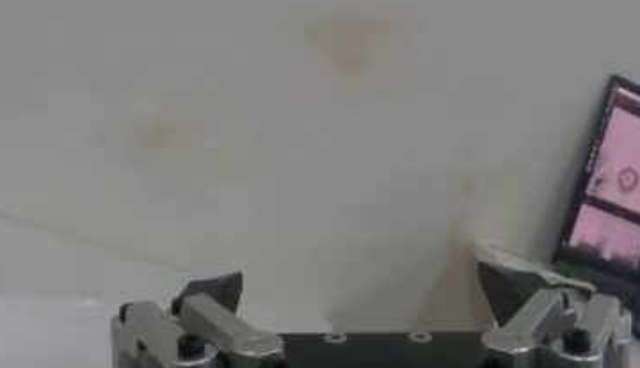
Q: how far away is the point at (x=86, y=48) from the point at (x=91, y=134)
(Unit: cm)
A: 9.2 centimetres
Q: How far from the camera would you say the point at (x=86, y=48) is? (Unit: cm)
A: 62.2 centimetres
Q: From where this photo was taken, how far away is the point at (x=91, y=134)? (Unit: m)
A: 0.644 metres
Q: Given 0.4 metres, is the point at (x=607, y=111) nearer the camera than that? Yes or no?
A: no
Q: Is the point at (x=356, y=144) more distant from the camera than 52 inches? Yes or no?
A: no
